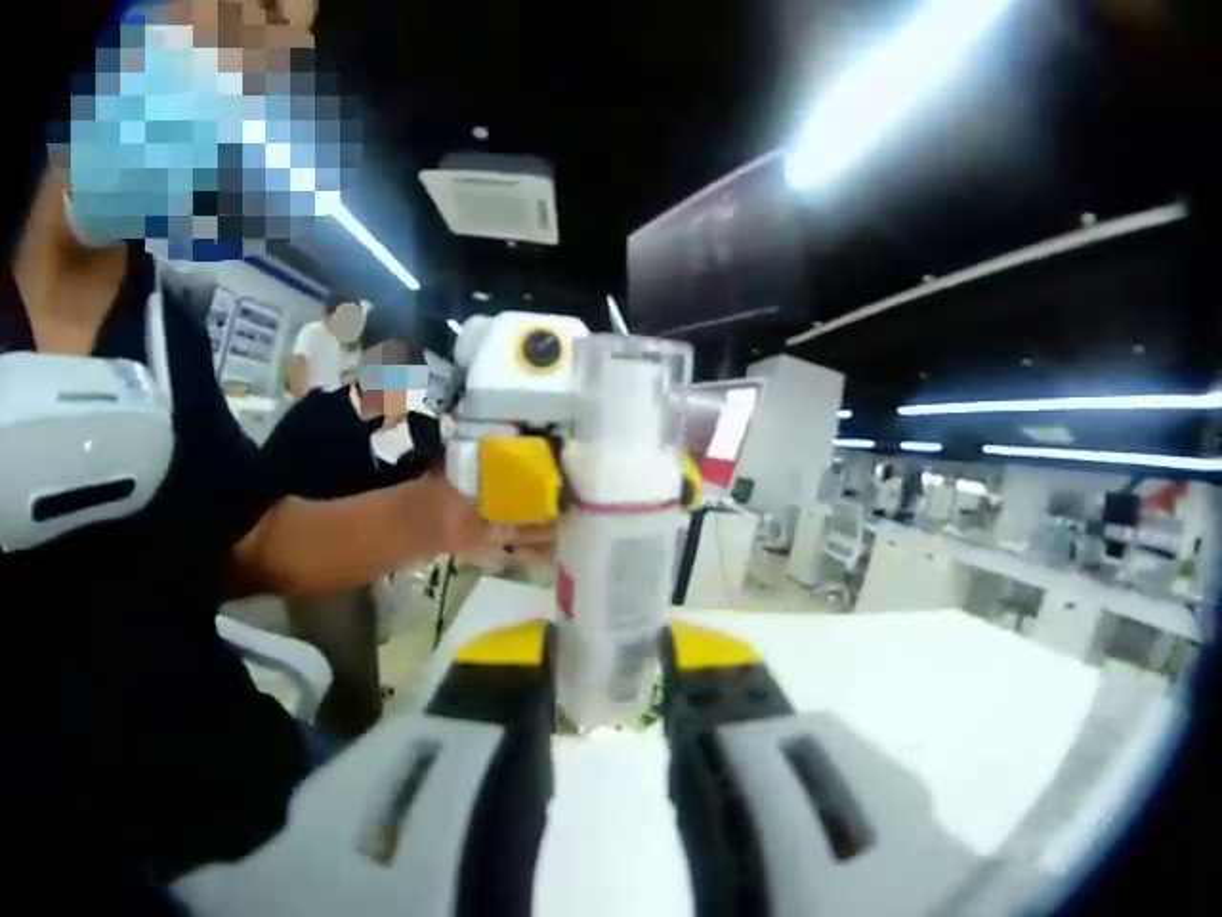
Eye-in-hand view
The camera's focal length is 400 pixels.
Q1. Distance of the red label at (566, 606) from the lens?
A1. About 11.1 centimetres from the camera.

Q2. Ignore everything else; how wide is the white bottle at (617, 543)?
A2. Maybe 3.2 centimetres.

